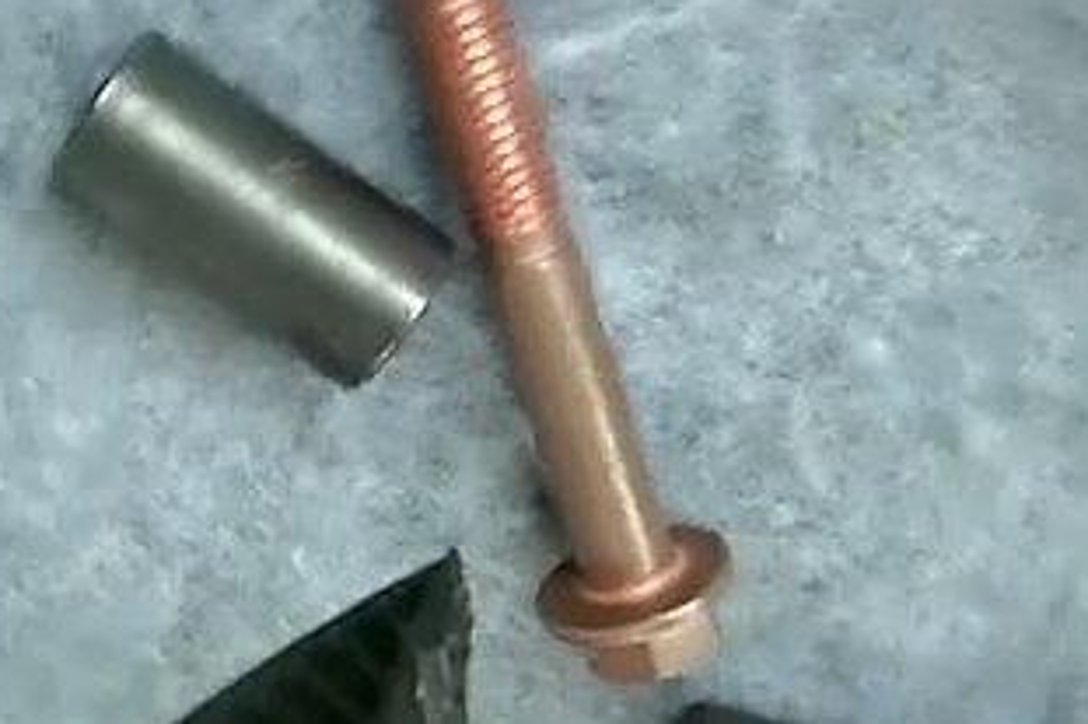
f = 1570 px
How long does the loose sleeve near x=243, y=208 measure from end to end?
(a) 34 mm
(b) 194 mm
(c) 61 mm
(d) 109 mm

a

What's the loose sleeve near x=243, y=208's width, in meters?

0.017 m.

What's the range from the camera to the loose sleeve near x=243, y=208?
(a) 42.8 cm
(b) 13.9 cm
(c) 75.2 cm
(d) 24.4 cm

b

